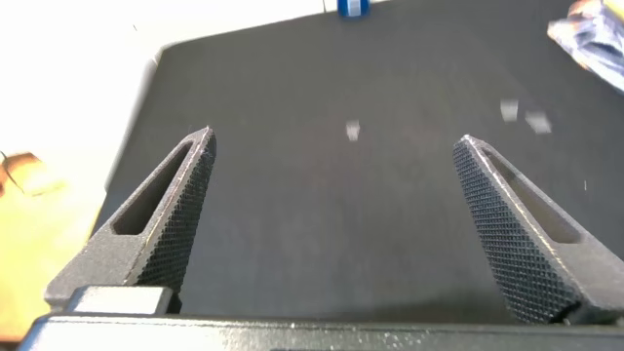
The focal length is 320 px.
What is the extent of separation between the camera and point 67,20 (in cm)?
48.2

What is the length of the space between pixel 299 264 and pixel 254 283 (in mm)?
49

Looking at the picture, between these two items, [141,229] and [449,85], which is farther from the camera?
[449,85]

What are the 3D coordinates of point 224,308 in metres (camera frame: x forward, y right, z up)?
(0.308, -0.080, -0.132)

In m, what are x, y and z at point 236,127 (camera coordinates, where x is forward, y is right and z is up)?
(0.475, -0.105, 0.071)

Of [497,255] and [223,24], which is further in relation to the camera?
[223,24]

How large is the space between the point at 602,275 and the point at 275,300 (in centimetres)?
27.6

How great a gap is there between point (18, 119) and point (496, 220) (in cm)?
48.8

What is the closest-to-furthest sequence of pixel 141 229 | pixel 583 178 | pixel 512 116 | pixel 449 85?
pixel 141 229
pixel 583 178
pixel 512 116
pixel 449 85

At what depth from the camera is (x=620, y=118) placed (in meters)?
0.374

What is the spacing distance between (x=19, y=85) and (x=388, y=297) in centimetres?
48.4

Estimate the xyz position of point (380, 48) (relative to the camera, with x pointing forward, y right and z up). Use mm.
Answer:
(553, 132, 222)

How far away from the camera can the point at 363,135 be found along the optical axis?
0.424 meters

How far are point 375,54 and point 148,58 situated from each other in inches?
18.78

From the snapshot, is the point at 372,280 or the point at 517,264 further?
the point at 372,280

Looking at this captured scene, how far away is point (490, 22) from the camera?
54.6 cm

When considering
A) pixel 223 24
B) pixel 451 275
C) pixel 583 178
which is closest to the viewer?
pixel 451 275

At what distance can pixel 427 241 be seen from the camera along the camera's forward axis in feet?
1.048

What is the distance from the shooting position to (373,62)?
1.731ft

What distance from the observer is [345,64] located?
1.762 ft

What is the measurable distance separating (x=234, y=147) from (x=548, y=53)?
48.8 centimetres

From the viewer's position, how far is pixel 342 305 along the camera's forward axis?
0.293m

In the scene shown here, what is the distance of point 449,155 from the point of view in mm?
380
